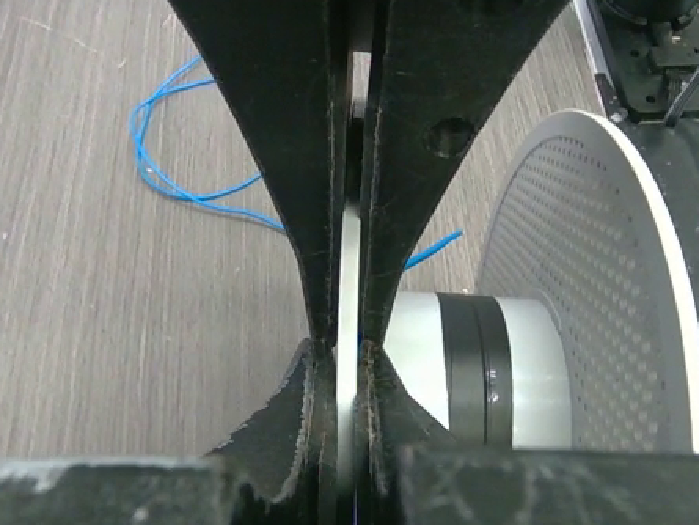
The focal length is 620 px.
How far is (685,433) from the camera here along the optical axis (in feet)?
0.357

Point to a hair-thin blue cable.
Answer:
(192, 197)

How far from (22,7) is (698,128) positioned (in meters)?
0.475

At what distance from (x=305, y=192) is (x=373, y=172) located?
0.60 inches

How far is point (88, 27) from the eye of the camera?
1.451 ft

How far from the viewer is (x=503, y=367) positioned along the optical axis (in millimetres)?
171

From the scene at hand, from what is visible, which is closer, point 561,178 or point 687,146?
point 561,178

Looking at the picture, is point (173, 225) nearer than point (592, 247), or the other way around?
point (592, 247)

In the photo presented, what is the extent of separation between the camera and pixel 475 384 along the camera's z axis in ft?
0.552

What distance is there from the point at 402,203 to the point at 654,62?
14.12 inches

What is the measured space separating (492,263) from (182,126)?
248 mm

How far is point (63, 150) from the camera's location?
39.0 centimetres

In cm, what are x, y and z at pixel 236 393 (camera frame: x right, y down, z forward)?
(-5.8, 6.7, 31.4)

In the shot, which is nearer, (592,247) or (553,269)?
(592,247)

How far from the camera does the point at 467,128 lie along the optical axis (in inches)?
4.05

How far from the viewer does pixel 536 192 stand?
18.8 centimetres

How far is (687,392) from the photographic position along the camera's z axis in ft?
0.359

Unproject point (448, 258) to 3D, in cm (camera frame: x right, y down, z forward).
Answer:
(5.6, -0.2, 34.8)
